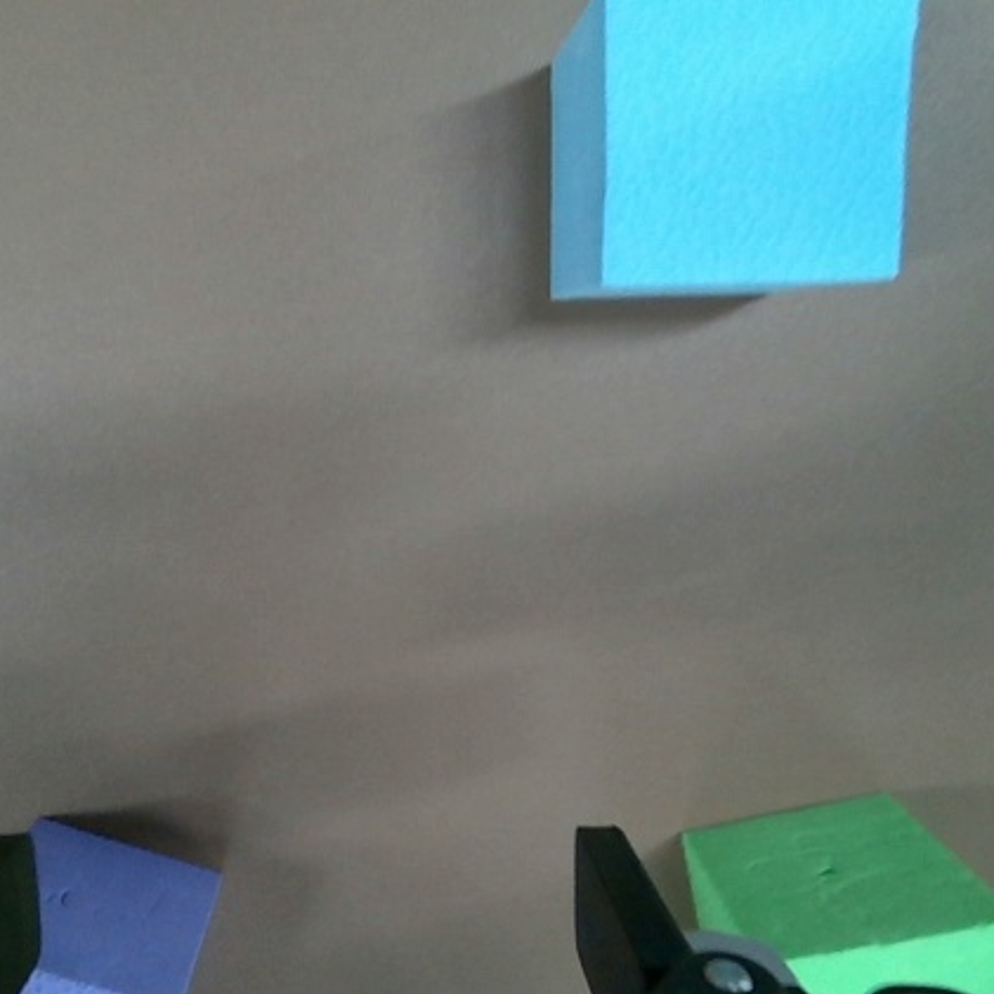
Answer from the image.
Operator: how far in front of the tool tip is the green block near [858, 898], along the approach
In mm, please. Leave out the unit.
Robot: 67
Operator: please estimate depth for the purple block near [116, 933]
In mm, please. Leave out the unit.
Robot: 244
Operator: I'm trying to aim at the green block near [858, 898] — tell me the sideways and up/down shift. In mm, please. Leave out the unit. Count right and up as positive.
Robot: [140, -49]
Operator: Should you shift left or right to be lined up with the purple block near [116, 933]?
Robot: left
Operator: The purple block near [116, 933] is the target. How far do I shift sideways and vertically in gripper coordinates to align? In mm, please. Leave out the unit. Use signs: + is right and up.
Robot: [-56, -62]
